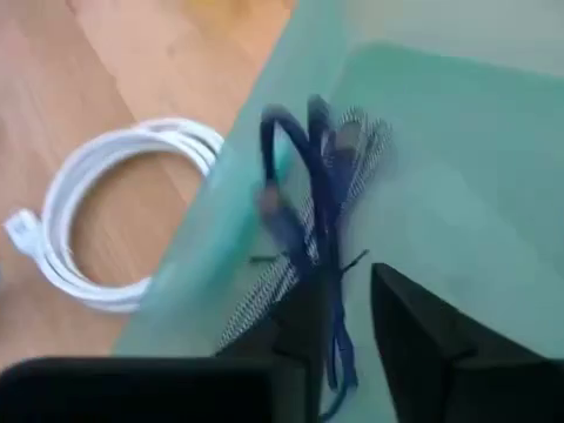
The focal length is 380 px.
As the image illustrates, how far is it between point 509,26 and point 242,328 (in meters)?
0.25

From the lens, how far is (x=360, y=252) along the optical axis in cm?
21.2

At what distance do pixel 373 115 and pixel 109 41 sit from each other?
235mm

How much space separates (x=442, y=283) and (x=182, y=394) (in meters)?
0.19

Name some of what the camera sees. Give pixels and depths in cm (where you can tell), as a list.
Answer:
- blue cable (326,190)
- translucent green bin (497,176): 20.6 cm

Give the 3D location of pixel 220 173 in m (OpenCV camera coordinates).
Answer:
(-0.038, -0.024, 0.239)

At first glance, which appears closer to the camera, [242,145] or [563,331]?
[563,331]

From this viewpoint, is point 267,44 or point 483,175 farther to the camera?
point 267,44

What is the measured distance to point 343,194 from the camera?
0.737 feet

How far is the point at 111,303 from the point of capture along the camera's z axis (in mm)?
226

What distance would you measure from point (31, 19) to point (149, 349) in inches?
13.06

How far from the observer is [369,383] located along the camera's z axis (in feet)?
0.62

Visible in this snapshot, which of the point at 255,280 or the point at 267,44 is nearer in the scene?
the point at 255,280

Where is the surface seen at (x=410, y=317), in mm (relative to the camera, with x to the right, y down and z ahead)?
(25, 21, 72)

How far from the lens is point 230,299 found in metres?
0.22

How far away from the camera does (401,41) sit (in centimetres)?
25.4

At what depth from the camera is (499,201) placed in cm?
20.1

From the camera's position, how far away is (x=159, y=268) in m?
0.23
